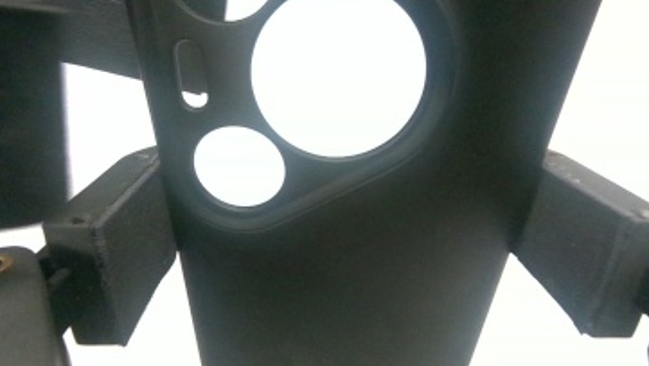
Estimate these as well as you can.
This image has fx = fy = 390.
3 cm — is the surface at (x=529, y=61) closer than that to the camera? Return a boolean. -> false
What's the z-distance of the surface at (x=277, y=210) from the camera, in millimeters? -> 84 mm
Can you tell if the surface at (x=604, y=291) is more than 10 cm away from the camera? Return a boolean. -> false
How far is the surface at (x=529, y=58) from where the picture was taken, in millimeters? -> 73 mm
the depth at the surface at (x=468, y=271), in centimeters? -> 9.2 cm
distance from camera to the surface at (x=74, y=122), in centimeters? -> 30.4 cm
